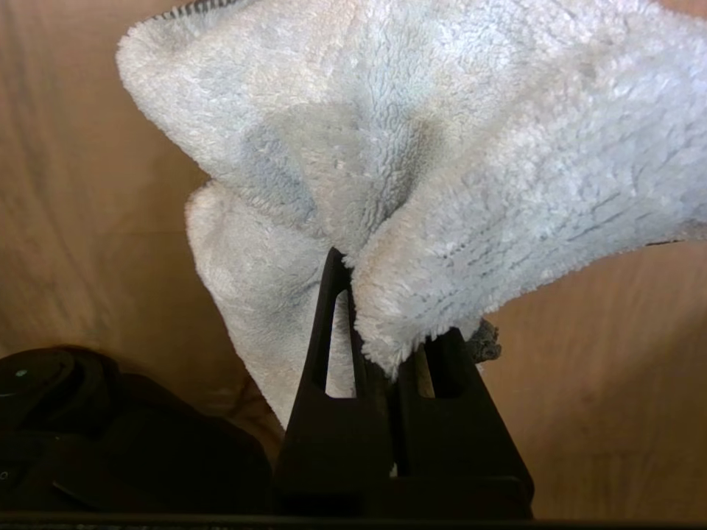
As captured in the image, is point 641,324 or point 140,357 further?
point 140,357

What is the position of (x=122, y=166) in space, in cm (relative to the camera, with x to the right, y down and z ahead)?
(-22.4, -9.5, 45.0)

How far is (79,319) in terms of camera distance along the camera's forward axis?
1.700 feet

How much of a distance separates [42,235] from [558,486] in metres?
0.62

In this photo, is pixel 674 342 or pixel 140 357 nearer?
pixel 674 342

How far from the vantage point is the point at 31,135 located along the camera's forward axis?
0.44m

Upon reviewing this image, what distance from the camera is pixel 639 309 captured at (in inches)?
17.11

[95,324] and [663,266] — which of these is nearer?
[663,266]

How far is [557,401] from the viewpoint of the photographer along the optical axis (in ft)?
1.57

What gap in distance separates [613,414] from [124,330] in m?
0.53

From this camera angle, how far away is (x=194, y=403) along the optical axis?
556mm

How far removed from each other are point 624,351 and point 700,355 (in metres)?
0.07

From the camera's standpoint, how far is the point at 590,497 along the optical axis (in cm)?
52.6

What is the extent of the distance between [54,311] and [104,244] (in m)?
0.11

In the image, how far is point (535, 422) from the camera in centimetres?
49.0

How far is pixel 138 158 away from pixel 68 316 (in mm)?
208

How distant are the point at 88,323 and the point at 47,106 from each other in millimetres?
233

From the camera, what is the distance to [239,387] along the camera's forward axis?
0.54 meters

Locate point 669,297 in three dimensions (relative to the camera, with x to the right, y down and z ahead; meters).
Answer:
(0.282, 0.029, 0.428)

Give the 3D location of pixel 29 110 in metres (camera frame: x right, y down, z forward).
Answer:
(-0.303, -0.145, 0.428)

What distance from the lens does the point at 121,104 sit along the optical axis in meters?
0.42
